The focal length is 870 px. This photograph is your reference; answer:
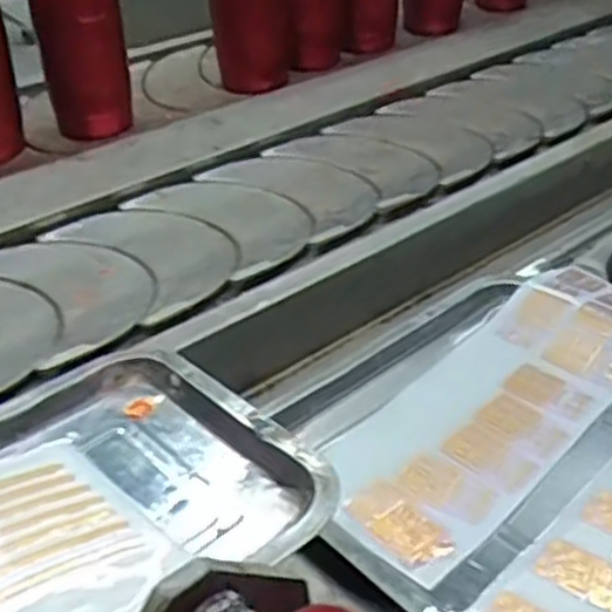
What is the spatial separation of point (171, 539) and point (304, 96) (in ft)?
2.107

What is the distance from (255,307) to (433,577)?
0.248 metres

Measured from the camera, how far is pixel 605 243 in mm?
741

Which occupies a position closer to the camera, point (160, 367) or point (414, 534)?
point (414, 534)

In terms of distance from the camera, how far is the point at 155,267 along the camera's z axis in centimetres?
70.3

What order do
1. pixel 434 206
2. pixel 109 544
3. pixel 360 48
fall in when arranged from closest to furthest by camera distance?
pixel 109 544 < pixel 434 206 < pixel 360 48

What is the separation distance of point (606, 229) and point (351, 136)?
27.3 cm

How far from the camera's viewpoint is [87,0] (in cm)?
83.9

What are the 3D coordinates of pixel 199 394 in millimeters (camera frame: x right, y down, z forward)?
(-61, 51, 513)

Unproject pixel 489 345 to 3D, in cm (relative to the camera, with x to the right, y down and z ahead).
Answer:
(13.3, 2.9, 62.8)

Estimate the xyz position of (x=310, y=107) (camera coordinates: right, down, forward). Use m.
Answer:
(0.005, -0.225, 0.979)

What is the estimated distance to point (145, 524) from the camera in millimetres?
442

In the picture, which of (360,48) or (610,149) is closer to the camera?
(610,149)

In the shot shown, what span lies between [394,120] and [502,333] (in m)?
0.357

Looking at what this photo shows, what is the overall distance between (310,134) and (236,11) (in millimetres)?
204

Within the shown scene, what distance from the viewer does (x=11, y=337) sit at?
0.629 meters

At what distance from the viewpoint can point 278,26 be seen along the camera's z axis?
99.5 cm

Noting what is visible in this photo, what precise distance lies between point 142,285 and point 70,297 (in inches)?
2.07

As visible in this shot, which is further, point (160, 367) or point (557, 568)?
point (160, 367)

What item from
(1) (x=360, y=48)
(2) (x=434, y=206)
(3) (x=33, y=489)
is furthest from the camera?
(1) (x=360, y=48)

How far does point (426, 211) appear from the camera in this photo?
2.438ft

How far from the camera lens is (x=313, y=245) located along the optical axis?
710 millimetres

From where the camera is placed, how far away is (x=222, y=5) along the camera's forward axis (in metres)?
0.994
